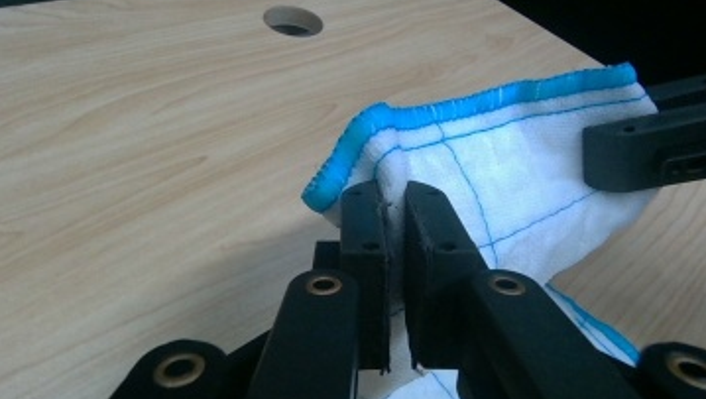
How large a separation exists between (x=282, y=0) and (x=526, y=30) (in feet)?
0.81

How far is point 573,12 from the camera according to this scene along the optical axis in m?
0.49

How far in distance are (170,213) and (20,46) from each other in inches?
6.68

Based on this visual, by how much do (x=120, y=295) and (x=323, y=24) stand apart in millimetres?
274

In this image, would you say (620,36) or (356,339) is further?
(620,36)

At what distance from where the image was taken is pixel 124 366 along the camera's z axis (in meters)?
0.16

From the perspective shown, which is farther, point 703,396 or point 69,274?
point 69,274

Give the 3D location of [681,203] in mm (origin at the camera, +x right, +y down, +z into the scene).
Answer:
(234, 3, 303)

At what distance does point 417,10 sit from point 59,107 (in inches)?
12.53

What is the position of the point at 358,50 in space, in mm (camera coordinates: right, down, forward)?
(5, -121, 347)

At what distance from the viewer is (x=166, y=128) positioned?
24.9 cm

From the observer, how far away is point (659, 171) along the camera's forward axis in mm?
127

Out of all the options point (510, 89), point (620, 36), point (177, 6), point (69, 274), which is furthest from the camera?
point (620, 36)

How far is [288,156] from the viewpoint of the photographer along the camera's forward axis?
9.99 inches

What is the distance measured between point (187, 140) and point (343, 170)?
0.17 meters

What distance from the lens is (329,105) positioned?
29.3 centimetres

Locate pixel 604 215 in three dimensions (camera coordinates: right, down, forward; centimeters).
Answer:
(8.0, 0.5, 13.6)

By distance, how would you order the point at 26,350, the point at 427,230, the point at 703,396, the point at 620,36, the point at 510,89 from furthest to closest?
the point at 620,36, the point at 26,350, the point at 510,89, the point at 427,230, the point at 703,396

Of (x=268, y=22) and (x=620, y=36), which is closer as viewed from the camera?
(x=268, y=22)

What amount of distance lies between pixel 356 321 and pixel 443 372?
131mm

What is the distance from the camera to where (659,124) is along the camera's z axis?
12.5 centimetres

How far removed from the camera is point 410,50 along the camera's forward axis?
0.36 metres

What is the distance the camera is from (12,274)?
0.580 ft
